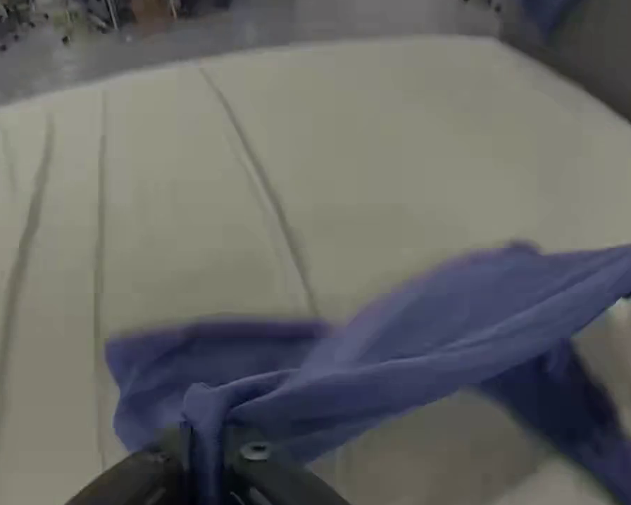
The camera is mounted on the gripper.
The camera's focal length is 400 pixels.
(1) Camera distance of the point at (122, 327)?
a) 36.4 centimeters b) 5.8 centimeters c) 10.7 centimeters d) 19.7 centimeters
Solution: a) 36.4 centimeters
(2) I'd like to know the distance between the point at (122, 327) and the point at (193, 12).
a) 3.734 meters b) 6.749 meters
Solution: a) 3.734 meters
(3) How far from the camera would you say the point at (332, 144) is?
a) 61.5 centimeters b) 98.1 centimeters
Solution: a) 61.5 centimeters
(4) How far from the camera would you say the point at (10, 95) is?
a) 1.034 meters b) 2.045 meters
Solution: b) 2.045 meters
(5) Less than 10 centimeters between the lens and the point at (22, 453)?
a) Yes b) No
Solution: b) No
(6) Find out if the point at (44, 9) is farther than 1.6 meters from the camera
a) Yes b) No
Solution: a) Yes
